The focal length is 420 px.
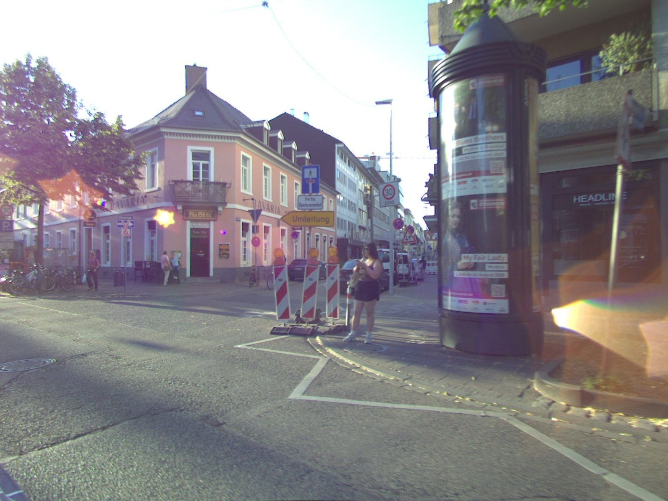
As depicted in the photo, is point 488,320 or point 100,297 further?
point 100,297

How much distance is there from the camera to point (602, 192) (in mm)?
9966

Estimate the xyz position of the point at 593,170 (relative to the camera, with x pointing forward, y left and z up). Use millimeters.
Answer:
(10069, -6045, 1810)

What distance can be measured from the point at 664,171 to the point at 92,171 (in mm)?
22973

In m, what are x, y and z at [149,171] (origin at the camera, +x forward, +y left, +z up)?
(23.72, 10.78, 4.49)

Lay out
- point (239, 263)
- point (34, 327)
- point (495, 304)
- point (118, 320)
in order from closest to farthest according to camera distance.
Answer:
point (495, 304), point (34, 327), point (118, 320), point (239, 263)

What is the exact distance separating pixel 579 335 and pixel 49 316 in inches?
480

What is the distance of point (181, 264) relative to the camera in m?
22.4

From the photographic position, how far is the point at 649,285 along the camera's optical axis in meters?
9.42

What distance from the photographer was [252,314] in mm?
10904

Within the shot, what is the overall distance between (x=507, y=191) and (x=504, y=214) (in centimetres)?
32

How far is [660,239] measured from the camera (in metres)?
9.30

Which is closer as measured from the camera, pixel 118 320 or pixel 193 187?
pixel 118 320

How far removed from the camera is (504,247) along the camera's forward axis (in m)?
6.06

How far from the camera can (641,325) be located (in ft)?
28.4

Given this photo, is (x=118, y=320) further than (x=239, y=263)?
No

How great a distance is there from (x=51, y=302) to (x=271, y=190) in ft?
52.9

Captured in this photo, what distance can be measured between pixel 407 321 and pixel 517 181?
4336mm

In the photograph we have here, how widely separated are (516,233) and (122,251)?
981 inches

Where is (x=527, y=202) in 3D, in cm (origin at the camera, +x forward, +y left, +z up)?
(609, -274, 67)

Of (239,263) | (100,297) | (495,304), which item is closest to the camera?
(495,304)

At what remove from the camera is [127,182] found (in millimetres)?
21101

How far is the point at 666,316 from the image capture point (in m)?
9.22
